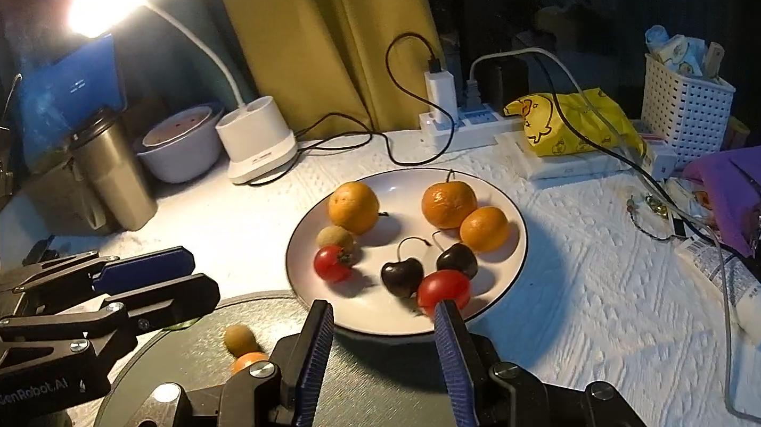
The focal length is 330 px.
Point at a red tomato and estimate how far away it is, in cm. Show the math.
Location: (439, 286)
Endpoints: (417, 299), (470, 283)
Size in the image = sqrt((470 - 417)**2 + (299 - 283)**2) = 55 px
Physical size ~ 3.3 cm
Distance from the camera = focal length * physical size / size in the image = 330 * 3.3 / 55 = 19.8 cm
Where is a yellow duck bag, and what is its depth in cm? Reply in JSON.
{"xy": [548, 137], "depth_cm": 28.1}
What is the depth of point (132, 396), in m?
0.18
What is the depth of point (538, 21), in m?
0.38
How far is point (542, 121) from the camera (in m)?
0.29
